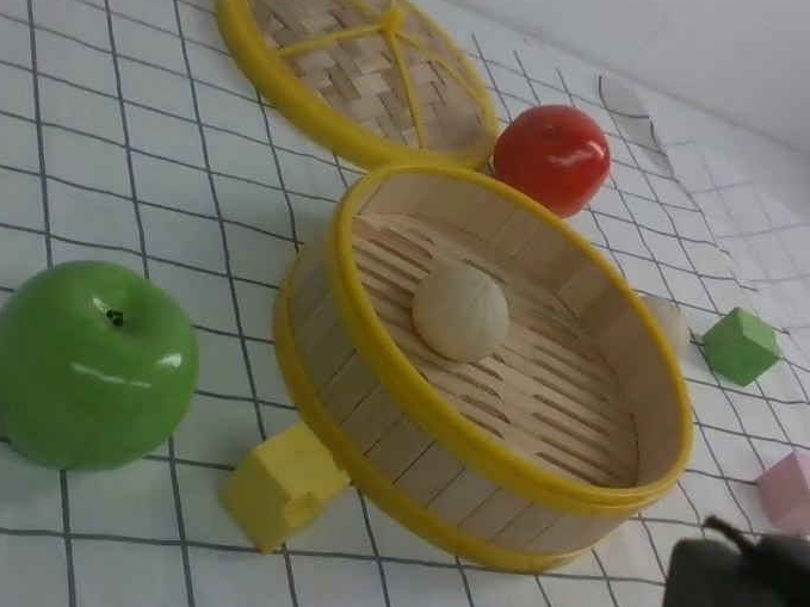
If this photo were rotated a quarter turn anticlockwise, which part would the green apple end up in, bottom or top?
bottom

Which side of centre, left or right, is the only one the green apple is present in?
left

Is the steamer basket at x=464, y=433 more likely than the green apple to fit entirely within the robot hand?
no

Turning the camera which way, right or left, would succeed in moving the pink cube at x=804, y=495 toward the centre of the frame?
right

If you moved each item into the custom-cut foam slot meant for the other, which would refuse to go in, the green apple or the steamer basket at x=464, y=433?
the steamer basket

